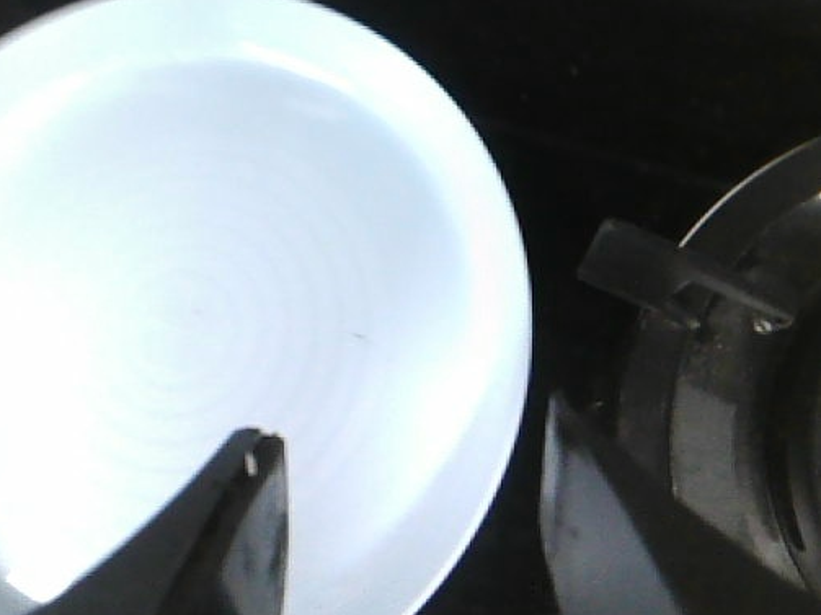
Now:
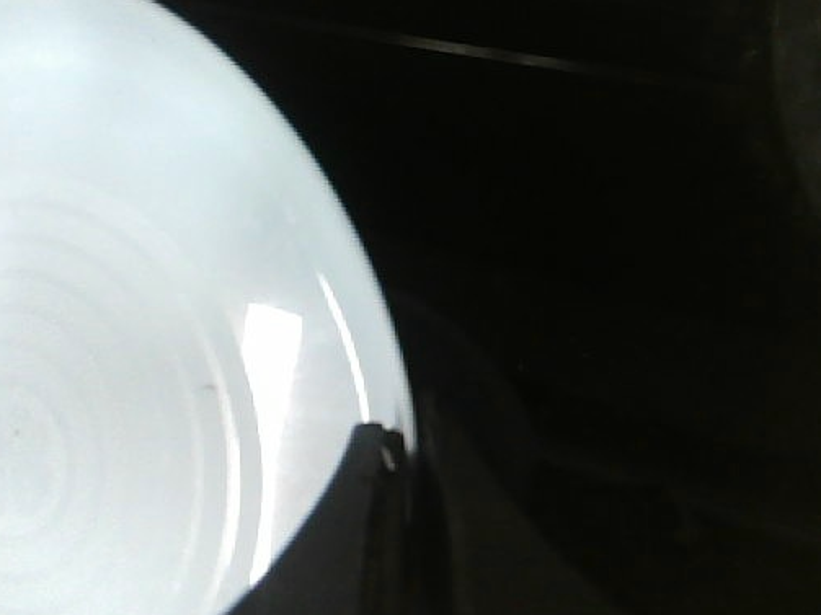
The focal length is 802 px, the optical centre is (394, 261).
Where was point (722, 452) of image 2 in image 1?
out of view
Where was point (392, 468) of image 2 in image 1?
on the gripper
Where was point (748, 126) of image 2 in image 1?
hidden
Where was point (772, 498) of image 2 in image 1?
out of view
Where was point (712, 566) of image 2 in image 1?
out of view
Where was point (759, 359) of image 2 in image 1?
out of view
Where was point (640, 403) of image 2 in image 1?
out of view
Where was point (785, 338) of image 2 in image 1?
out of view
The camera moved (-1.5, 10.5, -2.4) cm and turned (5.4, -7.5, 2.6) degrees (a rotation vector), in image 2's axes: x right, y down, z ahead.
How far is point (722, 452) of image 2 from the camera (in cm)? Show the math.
In image 1: out of view, so can't triangulate
Estimated depth ≈ 18.8 cm
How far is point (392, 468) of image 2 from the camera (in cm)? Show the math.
In image 1: it moves with the camera, so can't triangulate
Estimated depth ≈ 9.6 cm
